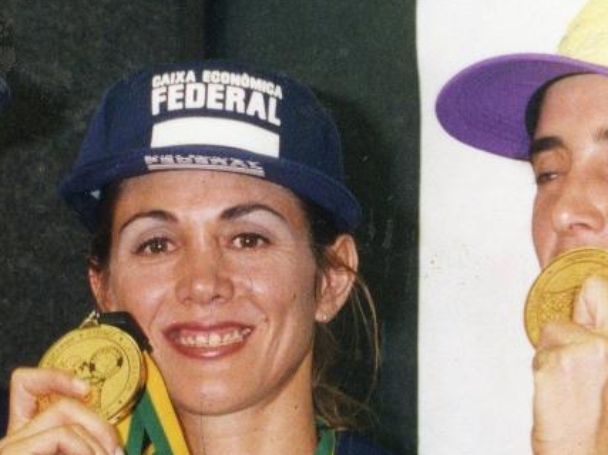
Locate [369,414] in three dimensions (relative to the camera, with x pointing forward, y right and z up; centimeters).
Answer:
(341, 13, -37)

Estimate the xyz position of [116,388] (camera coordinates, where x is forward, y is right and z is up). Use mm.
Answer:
(2592, -284, -244)

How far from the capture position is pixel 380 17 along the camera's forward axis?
3.50 meters

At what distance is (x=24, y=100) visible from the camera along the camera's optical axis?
11.5 ft

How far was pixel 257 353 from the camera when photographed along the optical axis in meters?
2.75

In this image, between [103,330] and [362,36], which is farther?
[362,36]

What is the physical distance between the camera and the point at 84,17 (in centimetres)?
352

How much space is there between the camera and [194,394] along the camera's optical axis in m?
2.74

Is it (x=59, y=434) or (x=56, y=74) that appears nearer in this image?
(x=59, y=434)

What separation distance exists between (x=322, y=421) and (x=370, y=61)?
895mm

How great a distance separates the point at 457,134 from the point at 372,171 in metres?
0.63

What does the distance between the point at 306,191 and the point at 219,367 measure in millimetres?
323

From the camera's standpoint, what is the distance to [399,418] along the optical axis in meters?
3.42

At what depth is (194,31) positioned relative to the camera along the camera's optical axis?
3.52 meters

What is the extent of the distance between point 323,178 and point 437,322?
0.59m

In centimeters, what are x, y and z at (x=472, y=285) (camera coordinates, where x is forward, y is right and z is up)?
(325, 31, -11)

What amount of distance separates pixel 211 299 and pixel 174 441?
231 mm

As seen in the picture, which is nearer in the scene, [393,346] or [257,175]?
[257,175]

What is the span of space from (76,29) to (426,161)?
0.78 metres

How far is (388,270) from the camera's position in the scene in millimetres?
3395

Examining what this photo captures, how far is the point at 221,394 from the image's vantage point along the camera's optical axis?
108 inches
